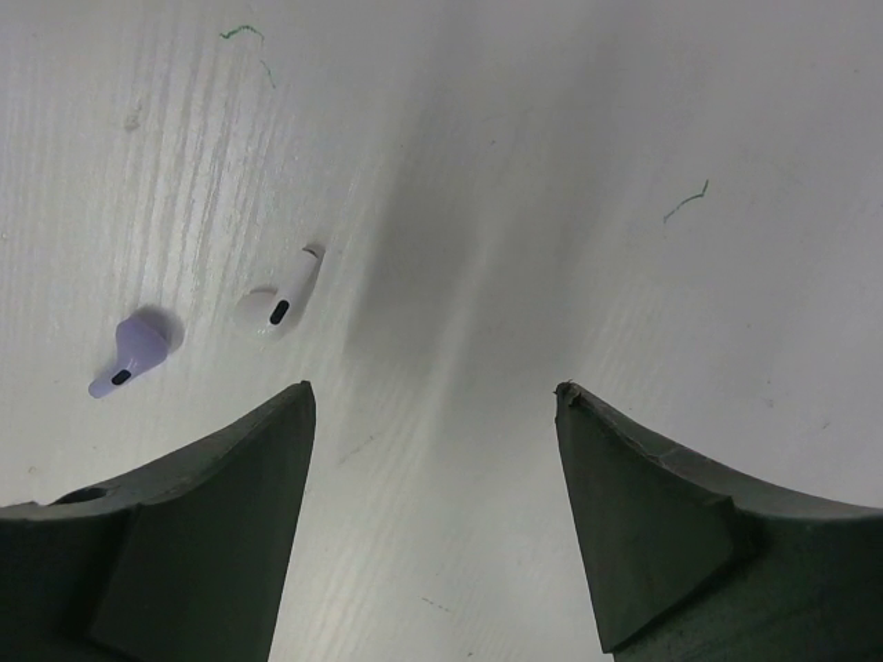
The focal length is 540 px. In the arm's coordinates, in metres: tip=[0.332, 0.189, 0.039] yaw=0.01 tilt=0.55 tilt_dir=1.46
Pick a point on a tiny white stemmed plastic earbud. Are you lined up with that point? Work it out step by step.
Tiny white stemmed plastic earbud: at (283, 297)
Where the gripper would land: (429, 353)
Offset right in the picture ≈ -0.045 m
Offset up in the picture ≈ 0.020 m
Picture right, in the arm's axes = (cos(yaw), sin(yaw)) = (cos(0.01), sin(0.01)) = (1.000, 0.010)
Picture up, in the arm's axes = (-sin(yaw), cos(yaw)) = (-0.010, 1.000)
Move = offset right × picture right + offset up × picture up = -0.045 × (1.000, 0.010) + 0.020 × (-0.010, 1.000) = (-0.045, 0.020) m
New position = tip + move = (0.332, 0.189) + (-0.045, 0.020) = (0.287, 0.209) m
Distance to move = √((-0.045)² + 0.020²) = 0.049 m
Lined up (within 0.02 m)? 0.049 ≥ 0.02, so no
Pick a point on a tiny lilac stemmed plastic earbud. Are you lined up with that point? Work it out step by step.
Tiny lilac stemmed plastic earbud: at (131, 352)
Where the gripper would land: (429, 353)
Offset right in the picture ≈ -0.089 m
Offset up in the picture ≈ 0.007 m
Picture right, in the arm's axes = (cos(yaw), sin(yaw)) = (cos(0.01), sin(0.01)) = (1.000, 0.010)
Picture up, in the arm's axes = (-sin(yaw), cos(yaw)) = (-0.010, 1.000)
Move = offset right × picture right + offset up × picture up = -0.089 × (1.000, 0.010) + 0.007 × (-0.010, 1.000) = (-0.089, 0.006) m
New position = tip + move = (0.332, 0.189) + (-0.089, 0.006) = (0.243, 0.195) m
Distance to move = √((-0.089)² + 0.006²) = 0.089 m
Lined up (within 0.02 m)? 0.089 ≥ 0.02, so no
